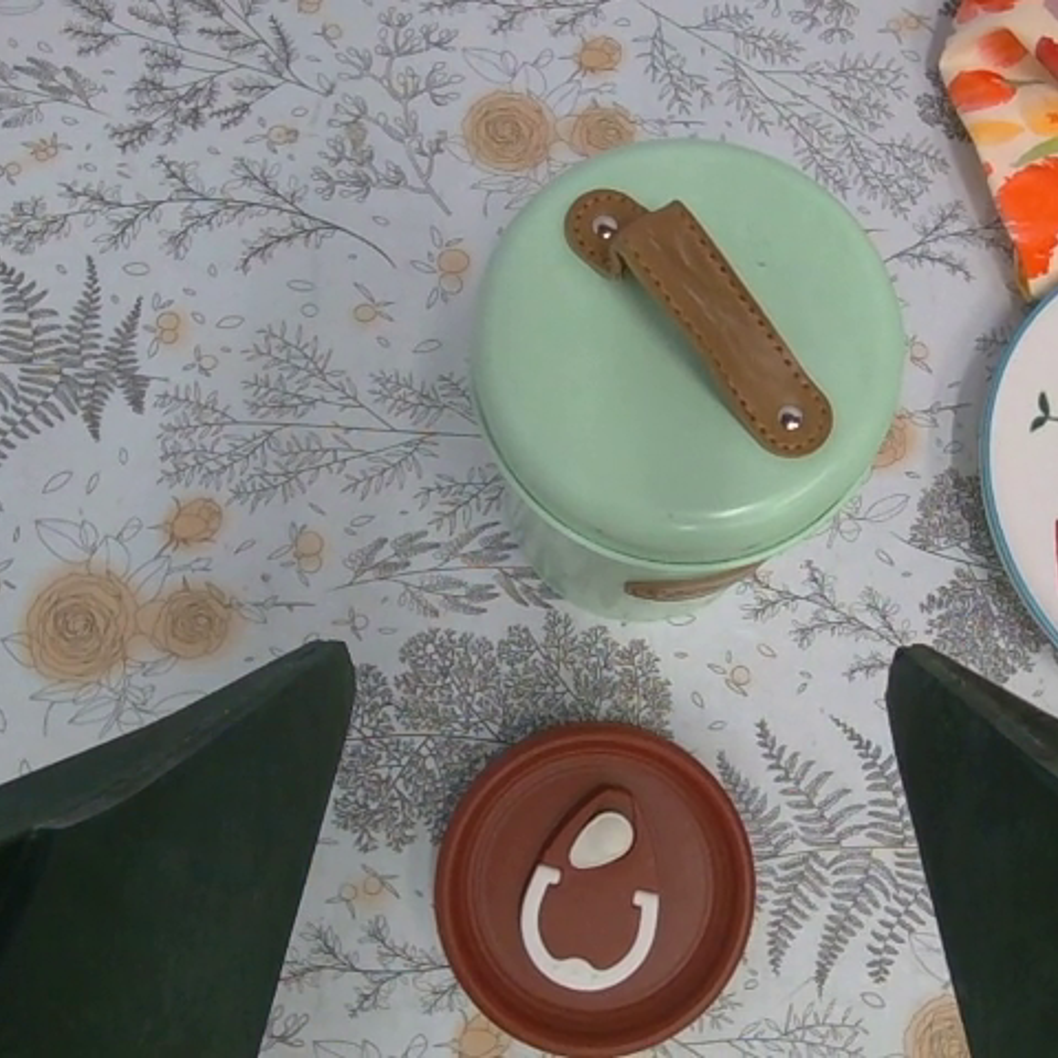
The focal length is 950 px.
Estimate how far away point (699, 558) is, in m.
0.23
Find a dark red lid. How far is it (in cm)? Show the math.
Pixel: (594, 889)
Edges: (435, 890), (754, 890)
Apparent size = 754 - 435 = 319 px
Real size ≈ 11.2 cm
Depth = focal length * real size / apparent size = 950 * 11.2 / 319 = 33.4 cm
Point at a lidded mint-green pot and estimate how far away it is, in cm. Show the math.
Pixel: (688, 375)
Edges: (618, 151), (757, 563)
Apparent size = sqrt((757 - 618)^2 + (563 - 151)^2) = 435 px
Real size ≈ 10.6 cm
Depth = focal length * real size / apparent size = 950 * 10.6 / 435 = 23.1 cm
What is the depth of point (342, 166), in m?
0.40
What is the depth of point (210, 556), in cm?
36.2
